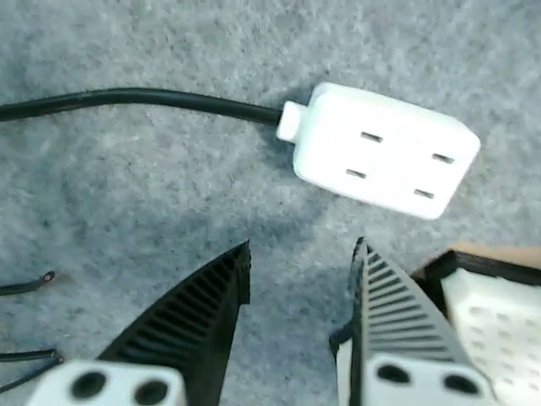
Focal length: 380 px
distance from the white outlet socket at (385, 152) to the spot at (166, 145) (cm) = 9.4
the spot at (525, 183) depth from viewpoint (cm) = 16.1
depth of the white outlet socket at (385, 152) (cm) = 14.2
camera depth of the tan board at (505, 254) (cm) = 17.6
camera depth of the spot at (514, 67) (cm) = 14.3
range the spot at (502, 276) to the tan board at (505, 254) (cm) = 1.1
